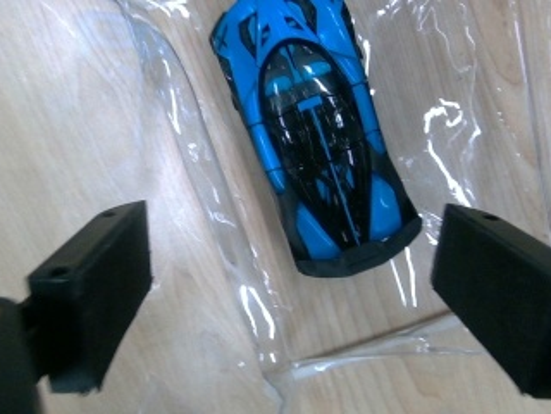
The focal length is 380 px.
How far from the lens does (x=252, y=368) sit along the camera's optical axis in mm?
247

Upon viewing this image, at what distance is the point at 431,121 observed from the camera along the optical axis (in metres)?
0.219

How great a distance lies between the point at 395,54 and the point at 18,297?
0.265m

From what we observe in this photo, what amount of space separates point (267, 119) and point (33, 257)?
163 millimetres

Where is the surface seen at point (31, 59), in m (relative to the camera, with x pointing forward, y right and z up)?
(0.192, -0.131, 0.079)

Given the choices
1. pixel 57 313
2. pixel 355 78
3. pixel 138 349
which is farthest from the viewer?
pixel 138 349

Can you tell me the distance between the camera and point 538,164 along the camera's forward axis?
9.10 inches

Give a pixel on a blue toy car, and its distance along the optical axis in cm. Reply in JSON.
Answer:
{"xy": [317, 128], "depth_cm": 18.6}

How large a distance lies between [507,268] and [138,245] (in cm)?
8.2

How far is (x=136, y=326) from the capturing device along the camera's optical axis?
0.232 meters

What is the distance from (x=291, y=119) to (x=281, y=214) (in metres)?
0.050

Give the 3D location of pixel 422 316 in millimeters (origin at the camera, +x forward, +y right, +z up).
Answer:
(249, 95, -71)

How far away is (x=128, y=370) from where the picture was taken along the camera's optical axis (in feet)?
0.784

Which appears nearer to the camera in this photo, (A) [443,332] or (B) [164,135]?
(B) [164,135]

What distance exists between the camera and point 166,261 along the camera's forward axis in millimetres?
224

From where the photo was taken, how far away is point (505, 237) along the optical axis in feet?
0.267

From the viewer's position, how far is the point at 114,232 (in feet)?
0.258

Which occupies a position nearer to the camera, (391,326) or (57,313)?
(57,313)
